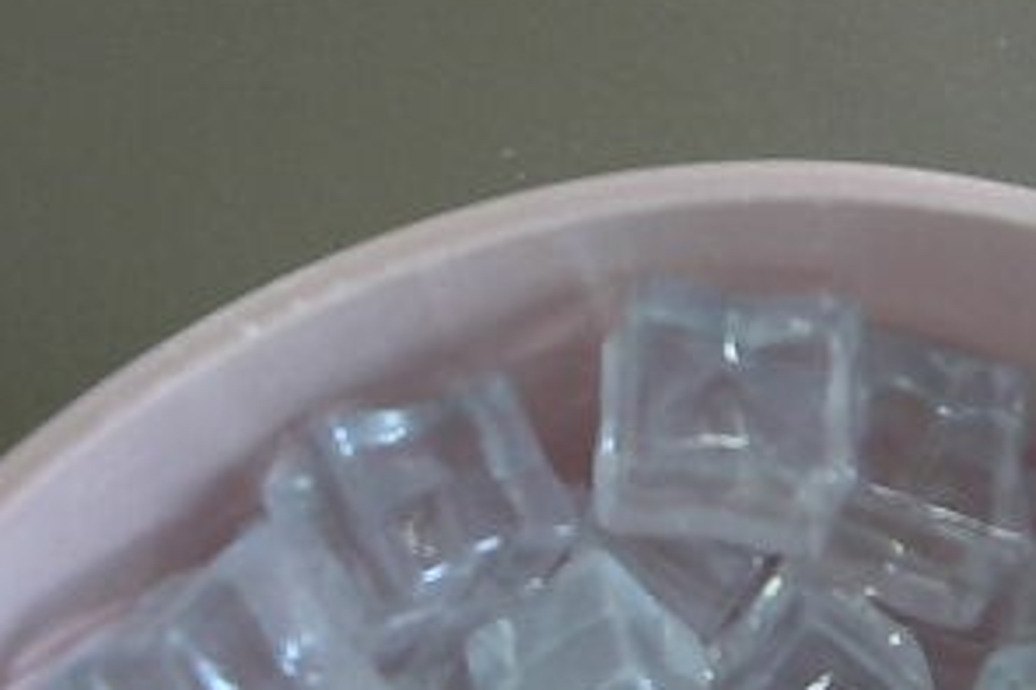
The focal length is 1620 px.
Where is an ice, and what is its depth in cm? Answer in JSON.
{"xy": [729, 394], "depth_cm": 16.6}
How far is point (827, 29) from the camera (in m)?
0.25
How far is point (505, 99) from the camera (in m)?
0.24
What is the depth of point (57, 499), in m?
0.13
